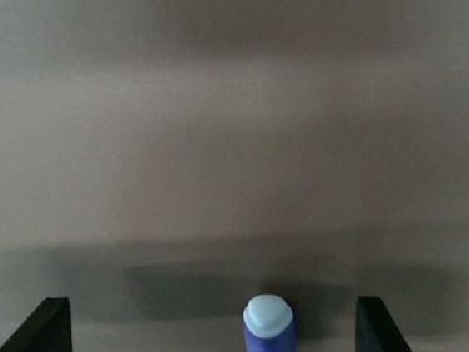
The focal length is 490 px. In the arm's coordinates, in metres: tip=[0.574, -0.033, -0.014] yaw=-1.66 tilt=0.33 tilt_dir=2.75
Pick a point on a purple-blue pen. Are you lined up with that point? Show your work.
Purple-blue pen: at (270, 332)
Going straight down, the gripper lands at: (214, 308)
Offset right in the image ≈ 0.020 m
Offset up in the image ≈ 0.008 m, ignoring height (the point only appears below the landing spot because of the viewpoint)
Image right, in the arm's axes = (cos(yaw), sin(yaw)) = (cos(-1.66), sin(-1.66)) = (-0.089, -0.996)
Image up, in the arm's axes = (-sin(yaw), cos(yaw)) = (0.996, -0.089)
Move = offset right × image right + offset up × image up = 0.020 × (-0.089, -0.996) + 0.008 × (0.996, -0.089) = (0.006, -0.021) m
Goal = tip + move = (0.574, -0.033) + (0.006, -0.021) = (0.580, -0.054) m
Distance to move = √(0.006² + (-0.021)²) = 0.022 m
Lined up (within 0.02 m)? 0.022 ≥ 0.02, so no
